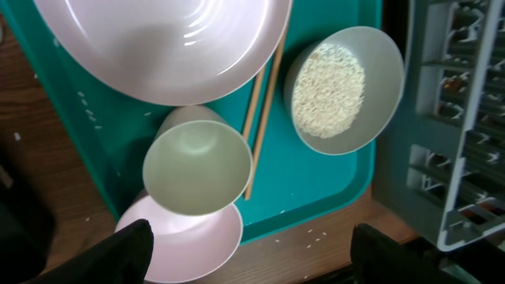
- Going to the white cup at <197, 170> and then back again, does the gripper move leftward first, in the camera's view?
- yes
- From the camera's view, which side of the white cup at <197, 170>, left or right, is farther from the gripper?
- left
